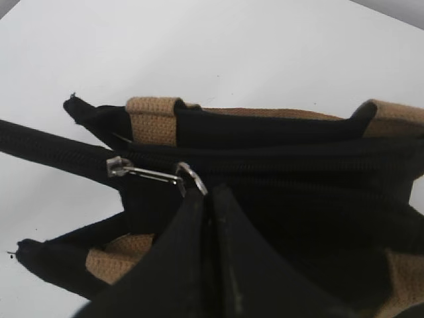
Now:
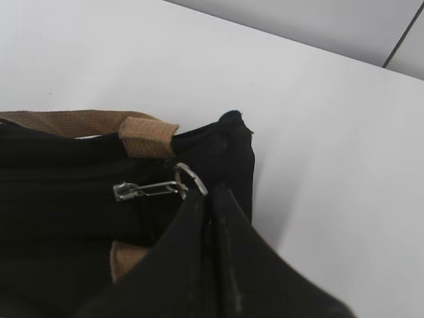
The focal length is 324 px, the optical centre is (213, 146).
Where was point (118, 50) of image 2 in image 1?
[274, 36]
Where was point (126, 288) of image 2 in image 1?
on the gripper
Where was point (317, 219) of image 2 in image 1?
out of view
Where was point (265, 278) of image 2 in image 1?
on the gripper
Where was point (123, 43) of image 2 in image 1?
[281, 30]
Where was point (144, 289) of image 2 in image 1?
on the gripper
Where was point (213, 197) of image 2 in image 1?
on the gripper
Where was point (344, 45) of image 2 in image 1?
out of view
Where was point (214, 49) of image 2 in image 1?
[385, 49]
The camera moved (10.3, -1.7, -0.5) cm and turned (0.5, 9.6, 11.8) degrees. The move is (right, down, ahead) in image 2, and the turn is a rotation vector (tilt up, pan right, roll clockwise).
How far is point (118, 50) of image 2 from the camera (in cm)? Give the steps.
Match in image 1: (274, 36)
Lens distortion: small
Corrected for the turn = (274, 36) rotated by (-0.5, -9.6, -11.8) degrees = (196, 36)
Parallax in x = 196 - 118 = 78 px
Pixels from centre = 196 - 213 = -17 px
Depth = (focal length × move right - pixels from centre × move ahead) / parallax = (324 × 10.3 - (-17) × (-0.5)) / 78 = (3337.2 - 8.5) / 78 = 3328.7 / 78 = 42.7 cm
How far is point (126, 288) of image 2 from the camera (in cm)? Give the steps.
Match in image 1: it moves with the camera, so can't triangulate
Depth ≈ 6.3 cm
